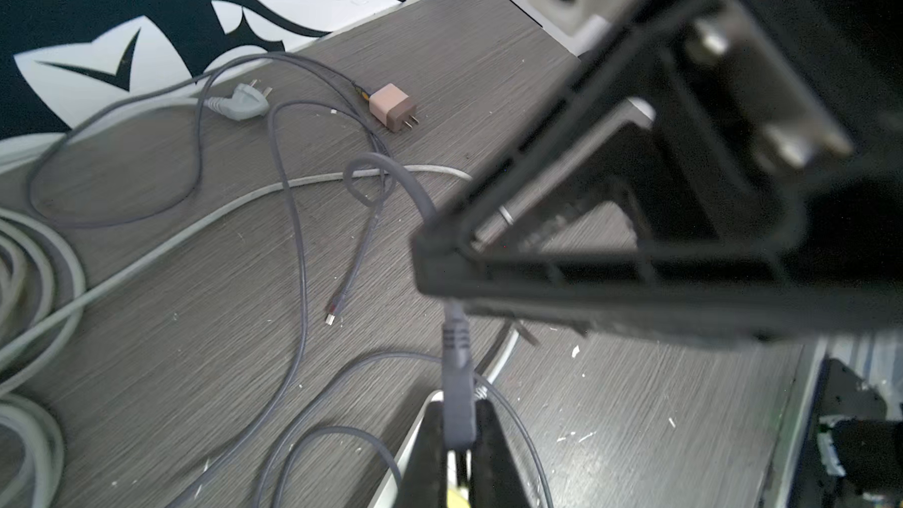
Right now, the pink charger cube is 382 millimetres from the gripper tips.
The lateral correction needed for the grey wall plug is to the left.
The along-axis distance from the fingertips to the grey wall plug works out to 331 millimetres.
